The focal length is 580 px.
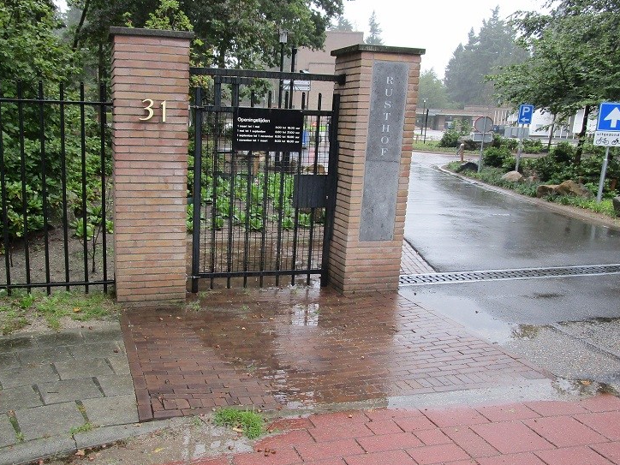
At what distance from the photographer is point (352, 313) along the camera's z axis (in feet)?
19.2

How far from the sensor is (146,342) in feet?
15.6

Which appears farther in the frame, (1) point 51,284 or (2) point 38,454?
(1) point 51,284

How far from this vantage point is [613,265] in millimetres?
8781

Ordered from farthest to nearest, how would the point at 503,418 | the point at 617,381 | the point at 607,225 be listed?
the point at 607,225
the point at 617,381
the point at 503,418

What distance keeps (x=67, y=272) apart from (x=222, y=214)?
3684 millimetres

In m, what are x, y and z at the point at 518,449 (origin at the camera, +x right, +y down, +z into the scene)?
(1.26, 1.32, 3.61)

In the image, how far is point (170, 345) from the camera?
4.75 meters

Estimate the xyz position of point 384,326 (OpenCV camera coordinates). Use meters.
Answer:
(0.70, 0.90, 5.57)

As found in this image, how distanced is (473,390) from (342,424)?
1182mm

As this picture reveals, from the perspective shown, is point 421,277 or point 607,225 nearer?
point 421,277

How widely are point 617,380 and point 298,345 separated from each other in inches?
99.0

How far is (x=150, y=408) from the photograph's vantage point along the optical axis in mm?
3689

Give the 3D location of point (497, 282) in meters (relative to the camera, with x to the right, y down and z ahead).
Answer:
(2.37, 0.63, 7.54)

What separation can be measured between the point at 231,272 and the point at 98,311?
1.47 meters

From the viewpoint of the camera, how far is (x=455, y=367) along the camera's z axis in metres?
4.74

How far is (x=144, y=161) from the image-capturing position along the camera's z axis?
17.5ft

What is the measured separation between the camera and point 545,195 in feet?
52.9

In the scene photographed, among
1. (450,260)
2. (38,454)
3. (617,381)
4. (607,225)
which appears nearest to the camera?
(38,454)

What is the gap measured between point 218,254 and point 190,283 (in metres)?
1.38

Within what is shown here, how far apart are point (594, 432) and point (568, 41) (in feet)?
52.7

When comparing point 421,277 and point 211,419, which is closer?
point 211,419

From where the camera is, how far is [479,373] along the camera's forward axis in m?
4.66
